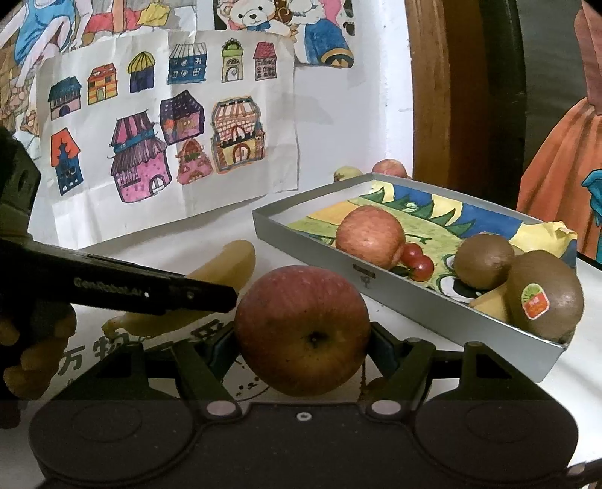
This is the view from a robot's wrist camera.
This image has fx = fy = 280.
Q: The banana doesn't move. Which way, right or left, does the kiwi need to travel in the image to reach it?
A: Left
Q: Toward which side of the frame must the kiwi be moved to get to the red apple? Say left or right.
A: Left
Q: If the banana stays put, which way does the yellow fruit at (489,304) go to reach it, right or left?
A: Left
